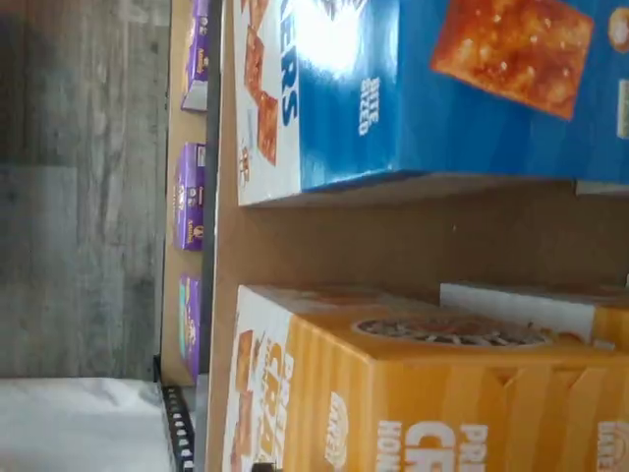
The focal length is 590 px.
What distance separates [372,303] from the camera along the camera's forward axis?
24.8 centimetres

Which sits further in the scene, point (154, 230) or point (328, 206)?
point (154, 230)

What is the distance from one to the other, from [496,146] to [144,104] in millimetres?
968

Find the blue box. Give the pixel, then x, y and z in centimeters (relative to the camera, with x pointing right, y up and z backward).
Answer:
(442, 88), at (2.6, 3.4, -12.7)

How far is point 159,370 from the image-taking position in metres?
0.977

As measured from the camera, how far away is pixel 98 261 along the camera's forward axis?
0.989m

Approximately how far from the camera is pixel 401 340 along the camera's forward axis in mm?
152

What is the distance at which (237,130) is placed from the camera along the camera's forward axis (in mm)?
319

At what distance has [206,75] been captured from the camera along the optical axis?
772mm

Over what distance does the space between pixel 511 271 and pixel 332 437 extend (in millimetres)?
263

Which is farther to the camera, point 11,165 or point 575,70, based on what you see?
point 11,165

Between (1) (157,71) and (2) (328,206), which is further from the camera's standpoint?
(1) (157,71)

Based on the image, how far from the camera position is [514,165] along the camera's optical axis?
13.0 cm

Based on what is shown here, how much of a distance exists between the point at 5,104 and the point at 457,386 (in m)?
1.007

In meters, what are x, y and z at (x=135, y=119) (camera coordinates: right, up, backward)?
(-0.316, 0.214, -1.004)

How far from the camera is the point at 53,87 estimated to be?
0.965 m

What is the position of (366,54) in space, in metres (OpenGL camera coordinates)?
(0.011, 0.047, -0.147)

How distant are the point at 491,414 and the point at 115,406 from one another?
0.896m
